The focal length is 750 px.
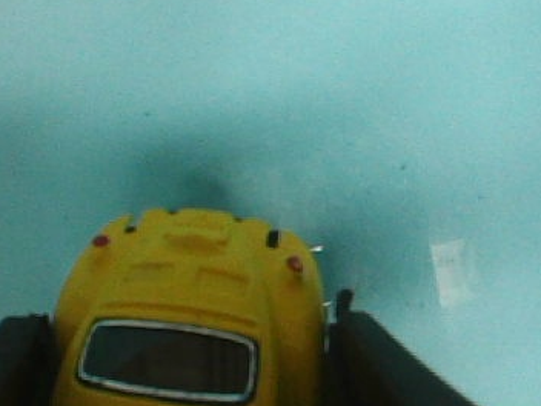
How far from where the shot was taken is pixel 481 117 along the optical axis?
174mm

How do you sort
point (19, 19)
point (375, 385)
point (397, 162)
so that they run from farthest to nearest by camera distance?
point (397, 162), point (19, 19), point (375, 385)

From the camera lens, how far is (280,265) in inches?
4.78

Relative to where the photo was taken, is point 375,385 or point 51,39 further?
point 51,39

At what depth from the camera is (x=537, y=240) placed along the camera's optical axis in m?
0.18

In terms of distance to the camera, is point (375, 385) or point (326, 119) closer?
point (375, 385)

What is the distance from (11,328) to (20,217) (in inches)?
2.03

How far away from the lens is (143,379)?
0.330 feet

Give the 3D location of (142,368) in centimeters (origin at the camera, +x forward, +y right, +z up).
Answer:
(10.1, -1.7, -2.2)

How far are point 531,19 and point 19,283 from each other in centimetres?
12.5

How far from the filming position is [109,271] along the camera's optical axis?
0.12 meters

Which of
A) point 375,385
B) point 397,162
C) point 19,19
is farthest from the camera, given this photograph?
point 397,162

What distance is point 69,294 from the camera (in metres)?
0.12

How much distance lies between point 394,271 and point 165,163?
0.186 feet

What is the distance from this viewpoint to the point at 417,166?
0.17 meters

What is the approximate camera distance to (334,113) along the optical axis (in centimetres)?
16.7

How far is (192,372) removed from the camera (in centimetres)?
10.1

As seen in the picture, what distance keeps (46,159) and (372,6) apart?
7.7 centimetres

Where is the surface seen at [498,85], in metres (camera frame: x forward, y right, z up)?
(0.174, 0.050, 0.026)

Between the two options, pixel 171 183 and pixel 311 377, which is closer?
pixel 311 377

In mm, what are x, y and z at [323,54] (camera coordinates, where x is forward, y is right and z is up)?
(165, 11, 32)
